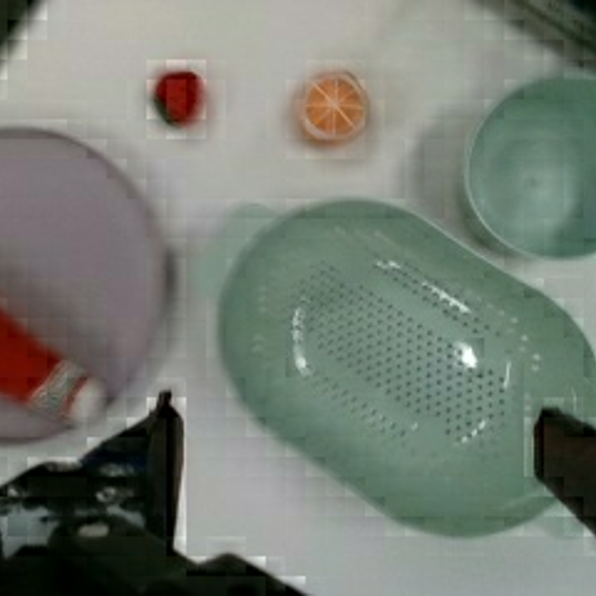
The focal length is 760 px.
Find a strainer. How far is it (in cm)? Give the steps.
Pixel: (401, 361)
Opposite edges: (335, 476), (473, 252)
Apparent size = sqrt((473 - 335)**2 + (476 - 252)**2) = 263 px
True size ~ 18.4 cm
Distance = focal length * true size / apparent size = 760 * 18.4 / 263 = 53.2 cm
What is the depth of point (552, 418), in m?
0.168
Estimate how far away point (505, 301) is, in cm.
53.3
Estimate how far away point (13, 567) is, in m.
0.101
